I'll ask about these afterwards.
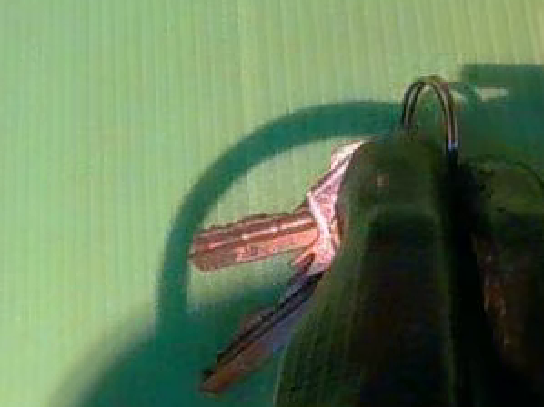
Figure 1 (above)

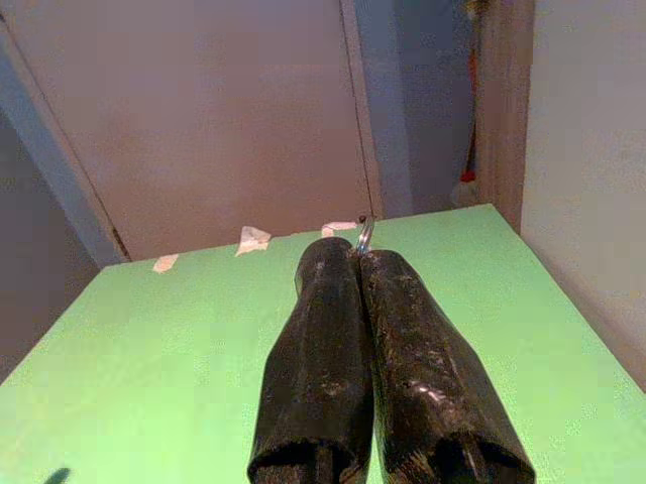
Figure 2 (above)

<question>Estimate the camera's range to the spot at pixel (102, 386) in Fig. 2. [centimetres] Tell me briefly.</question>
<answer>It's 41.0 cm away.</answer>
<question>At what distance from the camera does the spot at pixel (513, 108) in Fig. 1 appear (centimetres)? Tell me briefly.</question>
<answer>Somewhere near 10.8 cm.</answer>
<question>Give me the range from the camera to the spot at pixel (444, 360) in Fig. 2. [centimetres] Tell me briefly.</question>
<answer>6.0 cm or so.</answer>
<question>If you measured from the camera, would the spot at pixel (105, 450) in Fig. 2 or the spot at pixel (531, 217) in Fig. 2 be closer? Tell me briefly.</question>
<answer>The spot at pixel (105, 450) in Fig. 2 is closer to the camera.</answer>
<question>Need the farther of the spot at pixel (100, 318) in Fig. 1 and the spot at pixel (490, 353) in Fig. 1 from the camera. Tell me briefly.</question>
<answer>My answer is the spot at pixel (100, 318) in Fig. 1.</answer>
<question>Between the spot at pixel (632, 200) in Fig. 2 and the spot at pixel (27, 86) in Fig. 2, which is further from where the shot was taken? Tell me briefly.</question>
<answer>The spot at pixel (27, 86) in Fig. 2, I'd say.</answer>
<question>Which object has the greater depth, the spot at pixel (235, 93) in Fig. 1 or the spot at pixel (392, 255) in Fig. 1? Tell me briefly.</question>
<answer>My answer is the spot at pixel (235, 93) in Fig. 1.</answer>
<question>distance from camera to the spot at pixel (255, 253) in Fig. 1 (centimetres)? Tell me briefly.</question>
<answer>The spot at pixel (255, 253) in Fig. 1 sits about 12.6 cm away.</answer>
